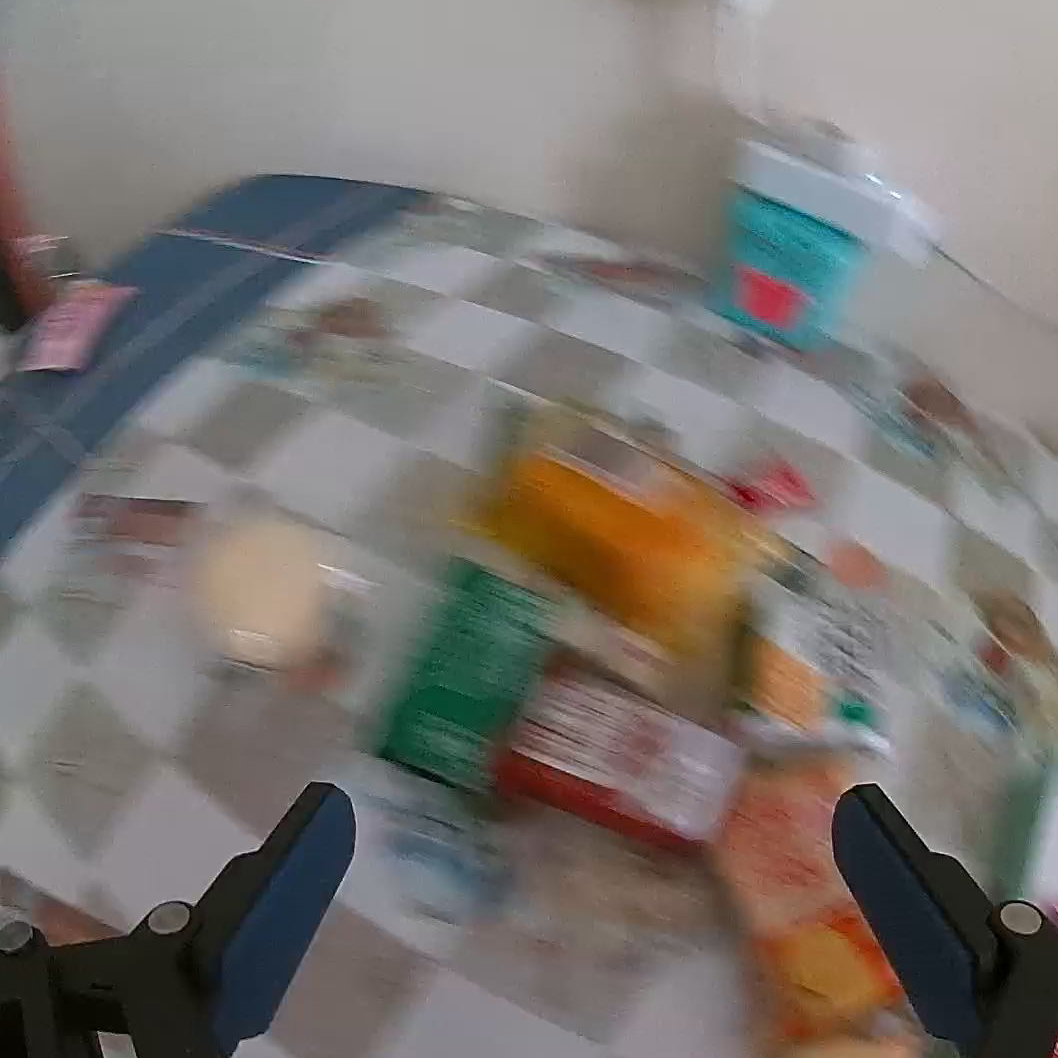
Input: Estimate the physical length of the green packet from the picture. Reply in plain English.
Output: Physically, the green packet is about 7.1 cm in length.
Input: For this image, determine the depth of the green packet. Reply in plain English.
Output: The range from the camera to the green packet is 20.0 cm.
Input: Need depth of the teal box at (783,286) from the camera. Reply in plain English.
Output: The teal box at (783,286) sits 32.6 cm from the camera.
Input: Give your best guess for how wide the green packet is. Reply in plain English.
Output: The breadth of the green packet is about 3.8 cm.
